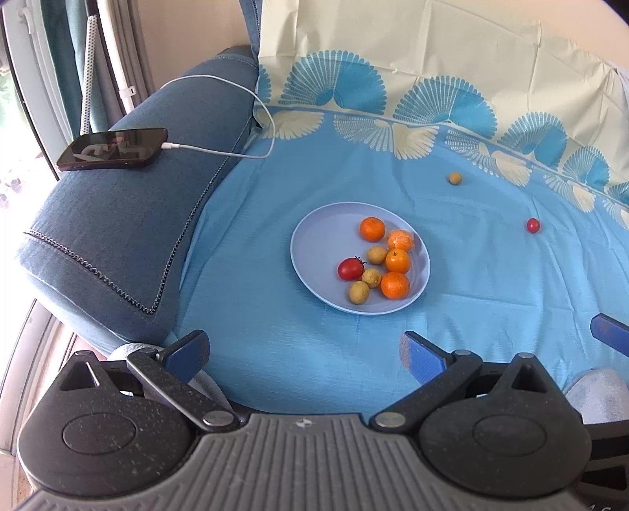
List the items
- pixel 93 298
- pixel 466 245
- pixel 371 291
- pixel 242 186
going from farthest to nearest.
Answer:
1. pixel 242 186
2. pixel 466 245
3. pixel 371 291
4. pixel 93 298

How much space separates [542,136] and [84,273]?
0.99m

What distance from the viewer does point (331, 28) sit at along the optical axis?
51.9 centimetres

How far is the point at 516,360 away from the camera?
3.08 inches

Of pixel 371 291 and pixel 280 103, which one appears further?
pixel 280 103

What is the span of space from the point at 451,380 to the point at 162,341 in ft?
1.11

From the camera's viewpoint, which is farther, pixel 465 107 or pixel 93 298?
pixel 465 107

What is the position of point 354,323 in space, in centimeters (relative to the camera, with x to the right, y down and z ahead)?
(6.0, 7.5, 35.9)

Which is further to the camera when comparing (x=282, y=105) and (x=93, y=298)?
(x=282, y=105)

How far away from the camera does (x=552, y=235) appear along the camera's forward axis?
0.47 meters

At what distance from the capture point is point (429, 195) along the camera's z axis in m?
0.52

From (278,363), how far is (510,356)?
31.9 cm

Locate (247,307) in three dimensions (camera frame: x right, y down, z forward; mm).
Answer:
(-76, 56, 367)

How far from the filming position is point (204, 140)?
1.372 feet

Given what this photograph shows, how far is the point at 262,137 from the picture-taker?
0.62 meters

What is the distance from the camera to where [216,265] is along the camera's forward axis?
402mm

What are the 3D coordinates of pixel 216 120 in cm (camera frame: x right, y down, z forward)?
(-15.8, -24.9, 45.1)

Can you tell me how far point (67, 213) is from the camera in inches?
9.47

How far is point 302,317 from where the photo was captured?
36.2 cm

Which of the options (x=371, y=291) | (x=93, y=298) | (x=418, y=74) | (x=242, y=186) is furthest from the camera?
(x=418, y=74)

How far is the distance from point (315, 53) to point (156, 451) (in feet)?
2.44

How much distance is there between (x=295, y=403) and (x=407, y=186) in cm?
43.1

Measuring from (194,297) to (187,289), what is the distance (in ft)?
0.06
